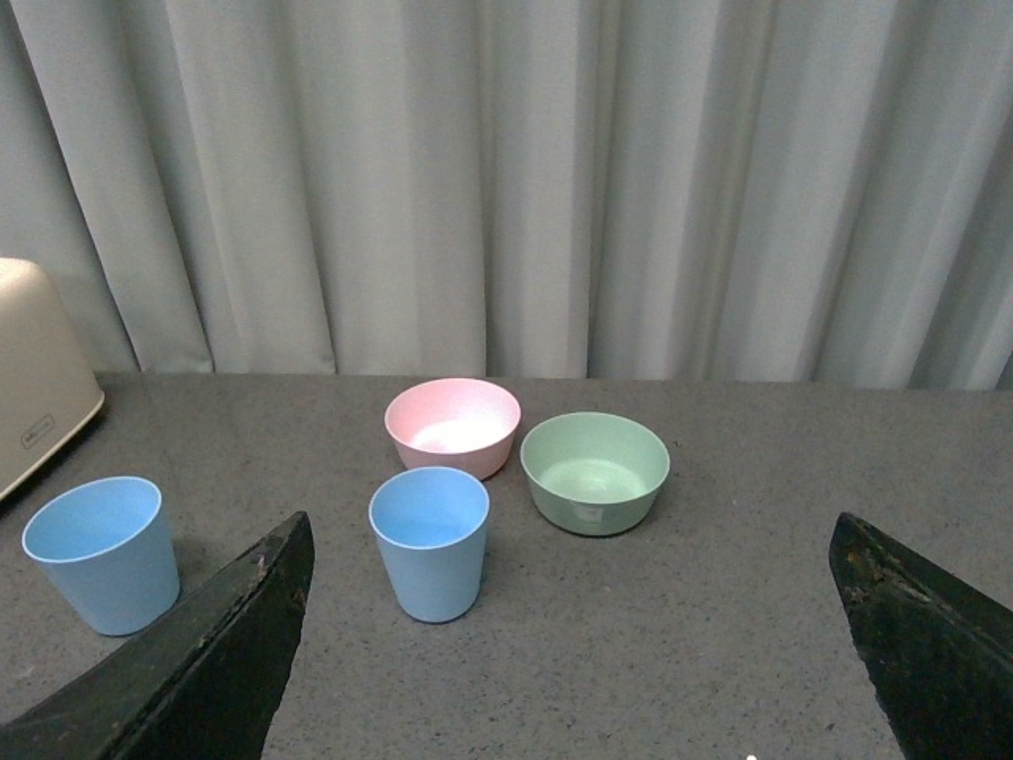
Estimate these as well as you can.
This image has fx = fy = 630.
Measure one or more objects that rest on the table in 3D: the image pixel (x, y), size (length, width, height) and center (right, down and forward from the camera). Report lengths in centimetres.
1. blue cup: [429, 524]; [7.6, 7.5, 8.3]; [-4.9, 11.6, 42.0] cm

